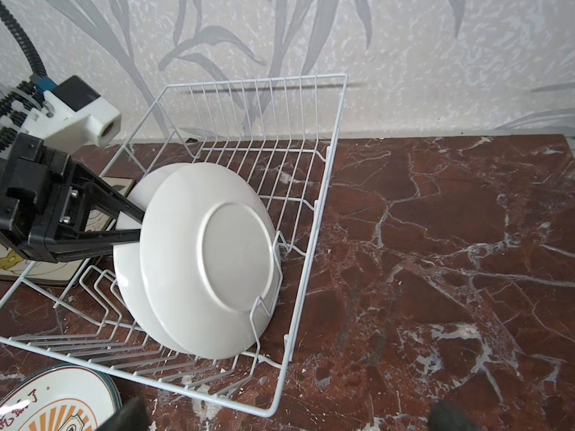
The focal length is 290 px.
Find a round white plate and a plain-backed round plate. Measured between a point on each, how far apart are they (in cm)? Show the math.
Round white plate: pixel (126, 251), depth ~ 24.7 cm
Plain-backed round plate: pixel (208, 249), depth ~ 26.9 cm
Difference across the image ~ 6.4 cm
Depth difference = 26.9 - 24.7 = 2.2 cm
Straight-line distance = sqrt(difference across the image**2 + depth difference**2) = sqrt(6.4**2 + 2.2**2) = 6.8 cm
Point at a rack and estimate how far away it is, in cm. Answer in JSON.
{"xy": [261, 126], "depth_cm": 60.1}
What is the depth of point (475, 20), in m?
0.41
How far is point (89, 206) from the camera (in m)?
0.24
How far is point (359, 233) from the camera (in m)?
0.42
